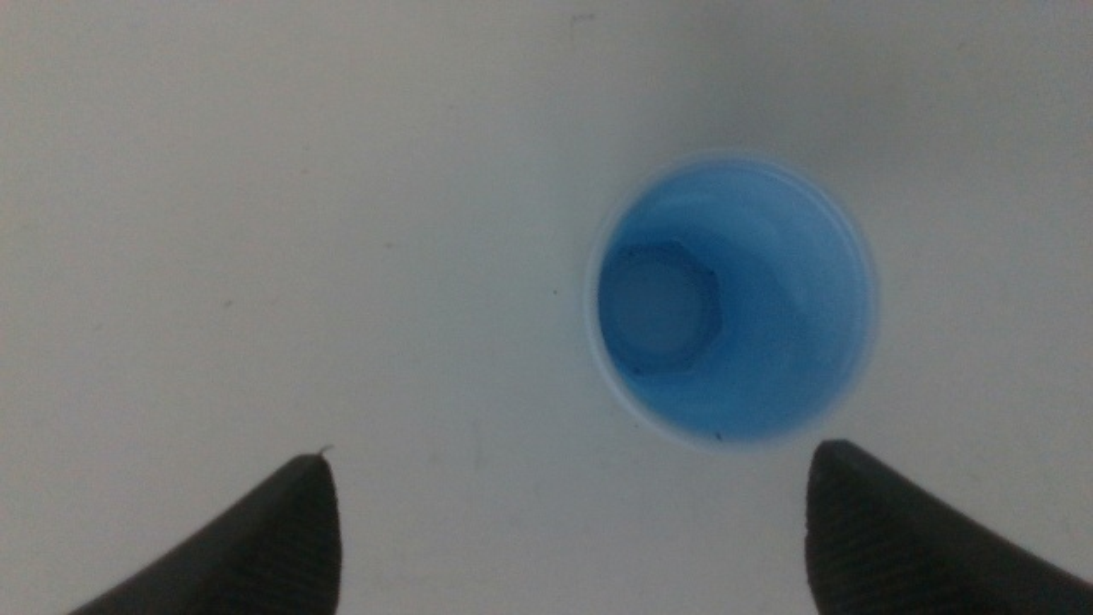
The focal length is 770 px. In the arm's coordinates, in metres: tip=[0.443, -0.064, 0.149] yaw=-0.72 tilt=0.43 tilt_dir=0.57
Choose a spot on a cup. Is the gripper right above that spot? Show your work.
Cup: pixel (735, 299)
Spot straight below the gripper: (514, 410)
Gap right in the image ≈ 0.073 m
Gap up in the image ≈ 0.033 m
Image right, in the arm's axes = (cos(yaw), sin(yaw)) = (cos(-0.72), sin(-0.72)) = (0.752, -0.659)
Image up, in the arm's axes = (-sin(yaw), cos(yaw)) = (0.659, 0.752)
Move = gap right · image right + gap up · image up = 0.073 · (0.752, -0.659) + 0.033 · (0.659, 0.752) = (0.077, -0.023) m
New position = tip + move = (0.443, -0.064) + (0.077, -0.023) = (0.520, -0.087) m
Length of the move = √(0.077² + (-0.023)²) = 0.080 m
Lined up (within 0.02 m)? 0.080 ≥ 0.02, so no
